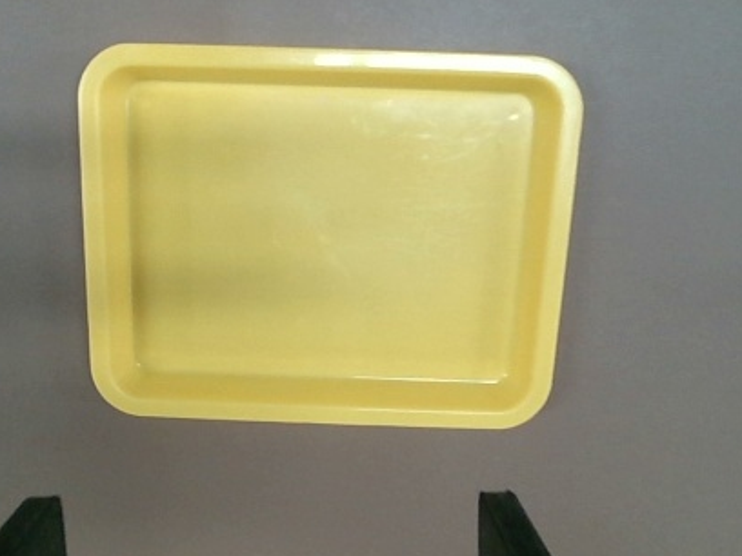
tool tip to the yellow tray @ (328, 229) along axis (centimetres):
35.2
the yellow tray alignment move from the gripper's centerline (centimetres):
right: 2.1 / up: 3.4
